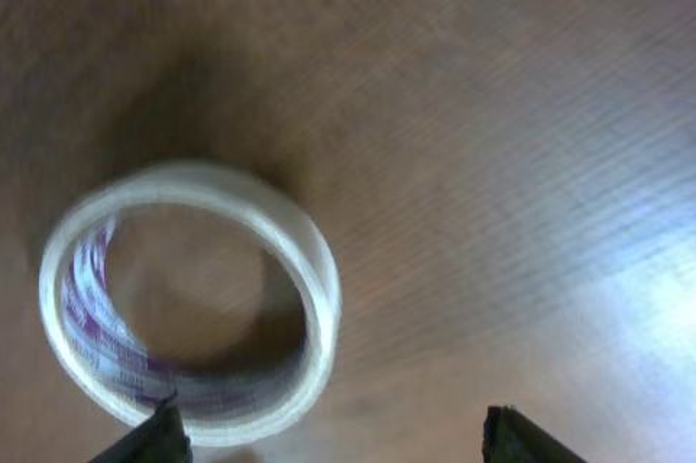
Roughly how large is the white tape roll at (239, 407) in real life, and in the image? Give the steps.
Actual span ≈ 9.8 cm
Edge pixels: (44, 255), (334, 343)
Span in the image = sqrt((334 - 44)^2 + (343 - 255)^2) = 303 px
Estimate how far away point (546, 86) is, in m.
0.13
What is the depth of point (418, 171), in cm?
14.1
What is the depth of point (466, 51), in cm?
12.7
